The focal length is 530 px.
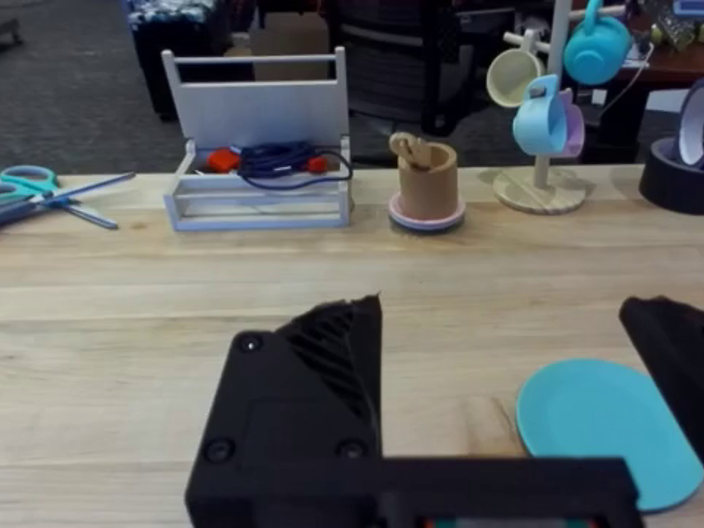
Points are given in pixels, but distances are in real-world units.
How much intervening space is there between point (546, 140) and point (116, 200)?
1.550 ft

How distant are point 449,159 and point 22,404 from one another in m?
0.41

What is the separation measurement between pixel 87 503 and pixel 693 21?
5.716 feet

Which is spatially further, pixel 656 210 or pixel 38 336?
pixel 656 210

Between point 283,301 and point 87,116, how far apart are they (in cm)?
336.1

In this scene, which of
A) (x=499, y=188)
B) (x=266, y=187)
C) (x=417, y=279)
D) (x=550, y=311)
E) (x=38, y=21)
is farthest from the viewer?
(x=38, y=21)

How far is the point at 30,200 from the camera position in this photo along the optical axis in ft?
1.97

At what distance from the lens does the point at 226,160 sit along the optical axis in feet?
2.00

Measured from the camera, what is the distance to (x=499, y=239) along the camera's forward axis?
1.724 ft

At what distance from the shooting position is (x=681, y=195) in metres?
0.54

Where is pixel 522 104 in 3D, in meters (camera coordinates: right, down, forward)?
(0.169, -0.157, 0.519)

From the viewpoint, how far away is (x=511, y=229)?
54.0 centimetres

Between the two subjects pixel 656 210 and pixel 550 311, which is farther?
pixel 656 210

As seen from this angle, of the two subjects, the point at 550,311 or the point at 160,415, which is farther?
the point at 550,311

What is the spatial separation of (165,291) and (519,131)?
365 mm

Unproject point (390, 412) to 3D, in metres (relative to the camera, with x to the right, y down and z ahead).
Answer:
(0.027, 0.101, 0.362)

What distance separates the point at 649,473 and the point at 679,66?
1.31 m

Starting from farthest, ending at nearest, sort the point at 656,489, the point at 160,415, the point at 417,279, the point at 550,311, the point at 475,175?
1. the point at 475,175
2. the point at 417,279
3. the point at 550,311
4. the point at 160,415
5. the point at 656,489

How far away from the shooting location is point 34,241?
0.56 m

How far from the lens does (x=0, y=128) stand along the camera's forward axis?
10.539 feet

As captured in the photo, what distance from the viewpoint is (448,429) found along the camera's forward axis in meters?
0.35

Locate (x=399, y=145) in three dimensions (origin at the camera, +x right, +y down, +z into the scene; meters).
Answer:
(0.046, -0.111, 0.503)

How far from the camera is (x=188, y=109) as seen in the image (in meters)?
0.60
